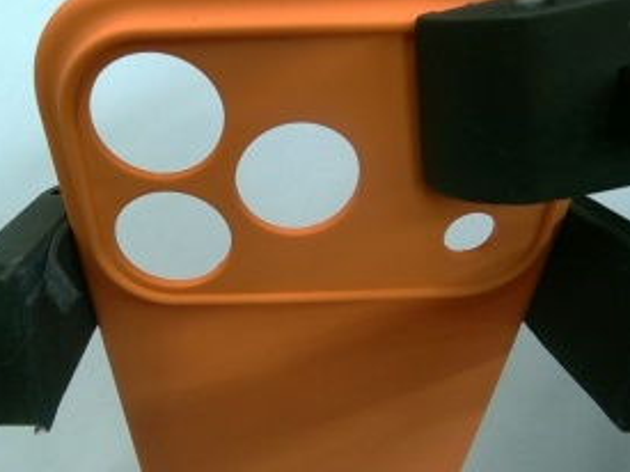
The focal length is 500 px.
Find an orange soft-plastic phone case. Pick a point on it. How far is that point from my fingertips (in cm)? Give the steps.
Where the fingertips would meet: at (294, 230), depth ≈ 11.4 cm
Orange soft-plastic phone case: at (310, 360), depth ≈ 8.4 cm
Ahead = object depth − fingertip depth = 8.4 − 11.4 = -3.0 cm
Right of the fingertips ≈ 0.0 cm
Down from the fingertips ≈ 2.0 cm
Total distance = √(ahead² + right² + down²) = √((-3.0)² + 0.0² + 2.0²) = 3.6 cm
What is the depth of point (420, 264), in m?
0.07
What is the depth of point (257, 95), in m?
0.06
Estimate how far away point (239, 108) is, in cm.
6.0
